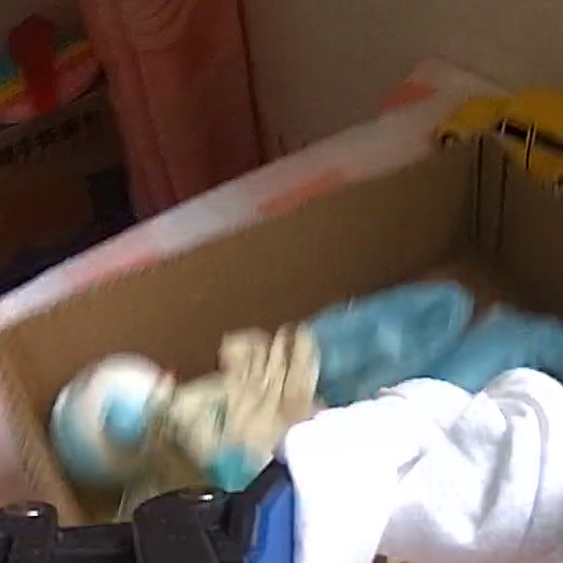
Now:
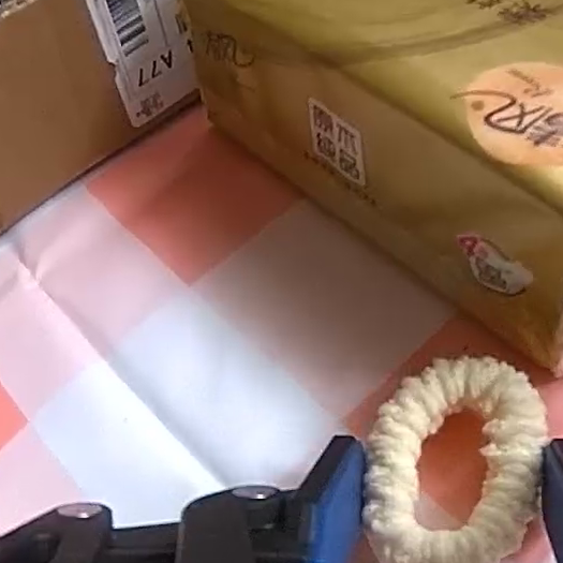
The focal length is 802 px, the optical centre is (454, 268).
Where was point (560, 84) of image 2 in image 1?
out of view
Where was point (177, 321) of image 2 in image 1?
out of view
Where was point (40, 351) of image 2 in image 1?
out of view
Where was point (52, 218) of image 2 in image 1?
out of view
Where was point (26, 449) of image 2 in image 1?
out of view
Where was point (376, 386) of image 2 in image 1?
out of view
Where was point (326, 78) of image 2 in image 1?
out of view
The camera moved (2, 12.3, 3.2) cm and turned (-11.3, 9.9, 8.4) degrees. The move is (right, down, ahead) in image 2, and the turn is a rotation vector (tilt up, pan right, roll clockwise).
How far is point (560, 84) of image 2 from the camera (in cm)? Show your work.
In image 1: out of view, so can't triangulate
Depth by eye: about 16.4 cm
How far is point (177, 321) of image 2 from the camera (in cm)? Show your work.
In image 1: out of view, so can't triangulate
Depth by eye: about 19.8 cm
